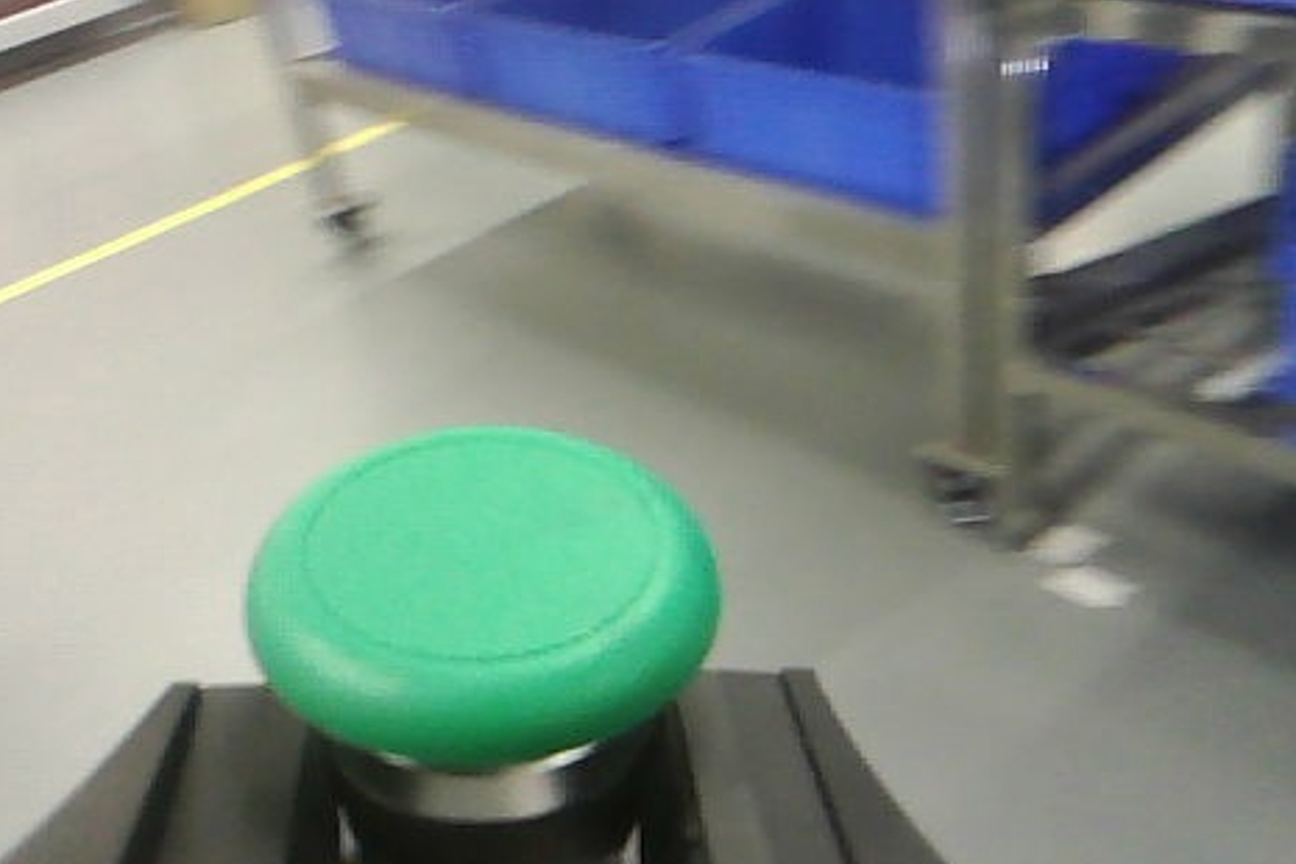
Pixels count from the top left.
The green button at (486, 595) is approximately 0.04 meters in width.
